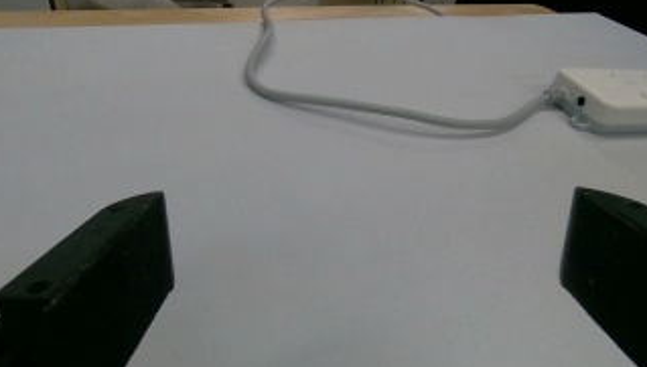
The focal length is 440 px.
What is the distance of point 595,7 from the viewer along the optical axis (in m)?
0.908

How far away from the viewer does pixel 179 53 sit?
14.55 inches

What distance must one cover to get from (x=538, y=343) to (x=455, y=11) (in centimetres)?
53.8

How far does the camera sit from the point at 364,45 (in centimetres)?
44.2

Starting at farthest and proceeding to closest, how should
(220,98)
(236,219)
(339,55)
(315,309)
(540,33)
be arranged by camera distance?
1. (540,33)
2. (339,55)
3. (220,98)
4. (236,219)
5. (315,309)

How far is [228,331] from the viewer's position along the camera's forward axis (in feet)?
0.600

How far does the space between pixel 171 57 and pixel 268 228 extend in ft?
0.682

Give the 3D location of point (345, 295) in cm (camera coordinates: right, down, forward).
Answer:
(1.0, 5.2, 20.6)

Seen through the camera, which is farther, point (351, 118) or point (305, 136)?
point (351, 118)

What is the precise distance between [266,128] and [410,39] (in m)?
0.247

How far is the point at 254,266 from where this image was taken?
0.691ft

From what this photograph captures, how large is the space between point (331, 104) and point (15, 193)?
0.210 m

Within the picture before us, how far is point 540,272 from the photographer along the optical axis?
0.767 feet

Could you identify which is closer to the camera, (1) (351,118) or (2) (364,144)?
(2) (364,144)

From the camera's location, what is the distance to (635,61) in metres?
0.527

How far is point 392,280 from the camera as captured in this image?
8.49 inches

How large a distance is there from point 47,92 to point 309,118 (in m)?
0.181

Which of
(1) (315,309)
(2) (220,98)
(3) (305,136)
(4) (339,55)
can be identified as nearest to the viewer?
(1) (315,309)

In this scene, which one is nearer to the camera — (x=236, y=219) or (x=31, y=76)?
(x=236, y=219)

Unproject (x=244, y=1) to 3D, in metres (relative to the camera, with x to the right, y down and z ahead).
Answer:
(-0.328, -0.757, 1.819)

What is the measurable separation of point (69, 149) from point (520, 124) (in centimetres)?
32.8

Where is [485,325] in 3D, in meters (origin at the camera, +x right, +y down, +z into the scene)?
(0.075, 0.066, 0.203)

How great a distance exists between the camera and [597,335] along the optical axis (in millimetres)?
206
